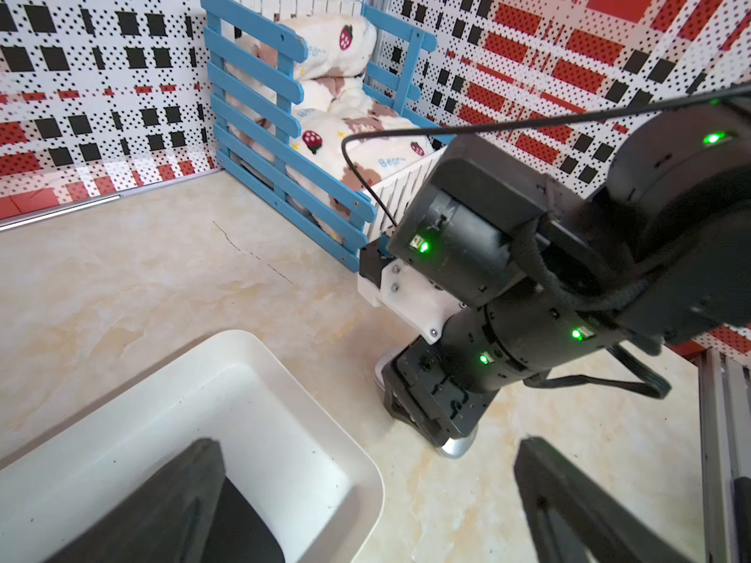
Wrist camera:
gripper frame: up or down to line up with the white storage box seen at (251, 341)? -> Shift down.
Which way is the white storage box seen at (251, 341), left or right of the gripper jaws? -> That's left.
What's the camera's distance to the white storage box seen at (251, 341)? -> 28.4 centimeters.
